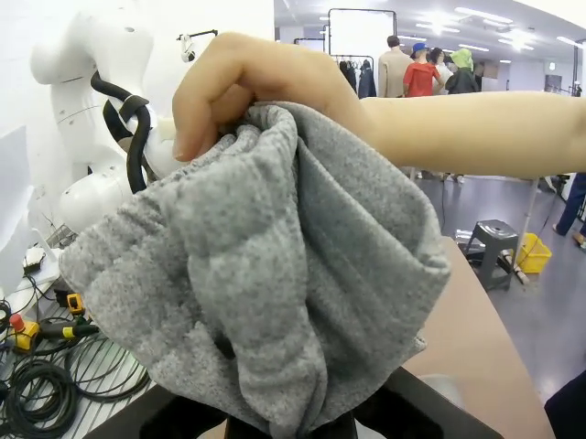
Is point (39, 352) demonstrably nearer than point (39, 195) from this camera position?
Yes

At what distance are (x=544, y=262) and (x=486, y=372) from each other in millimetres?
2122

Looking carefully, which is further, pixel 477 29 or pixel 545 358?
pixel 477 29

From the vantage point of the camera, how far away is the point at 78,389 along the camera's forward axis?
0.55m

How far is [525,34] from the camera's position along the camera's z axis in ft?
12.71

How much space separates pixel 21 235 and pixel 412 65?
12.304 feet

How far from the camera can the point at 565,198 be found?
3.15 metres

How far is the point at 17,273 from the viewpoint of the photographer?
0.62 m

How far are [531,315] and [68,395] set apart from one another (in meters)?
2.25

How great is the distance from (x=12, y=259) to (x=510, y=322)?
2.27 m

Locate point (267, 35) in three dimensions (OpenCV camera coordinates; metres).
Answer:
(-0.315, -2.334, 3.507)

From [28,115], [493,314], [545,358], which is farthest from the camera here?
[28,115]

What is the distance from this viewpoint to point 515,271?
1.98 metres

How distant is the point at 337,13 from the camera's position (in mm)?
3701

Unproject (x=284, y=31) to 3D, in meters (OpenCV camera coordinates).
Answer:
(-0.205, -4.174, 6.137)

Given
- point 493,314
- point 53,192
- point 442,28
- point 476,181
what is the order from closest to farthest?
point 493,314, point 53,192, point 476,181, point 442,28

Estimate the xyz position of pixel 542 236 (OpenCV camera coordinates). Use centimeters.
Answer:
(229.7, 7.0, 244.9)

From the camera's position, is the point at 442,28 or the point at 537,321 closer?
the point at 537,321

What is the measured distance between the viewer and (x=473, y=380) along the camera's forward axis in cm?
42.9

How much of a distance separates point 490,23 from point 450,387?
5859mm

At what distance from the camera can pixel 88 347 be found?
2.170ft

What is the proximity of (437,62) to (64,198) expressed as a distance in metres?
4.26

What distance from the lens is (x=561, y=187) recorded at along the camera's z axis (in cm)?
327.3
